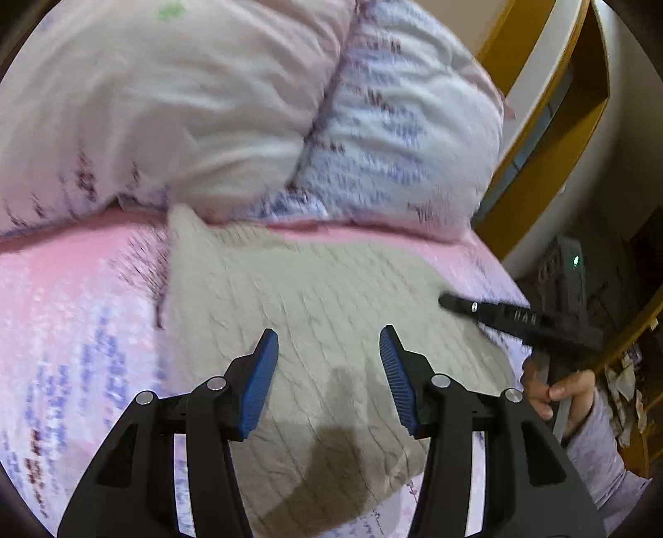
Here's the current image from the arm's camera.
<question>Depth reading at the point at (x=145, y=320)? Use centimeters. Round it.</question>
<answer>About 14 cm.</answer>
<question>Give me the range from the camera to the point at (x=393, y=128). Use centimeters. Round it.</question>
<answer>About 28 cm.</answer>
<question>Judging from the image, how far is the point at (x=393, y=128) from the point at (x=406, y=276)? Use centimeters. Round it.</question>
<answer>About 19 cm.</answer>
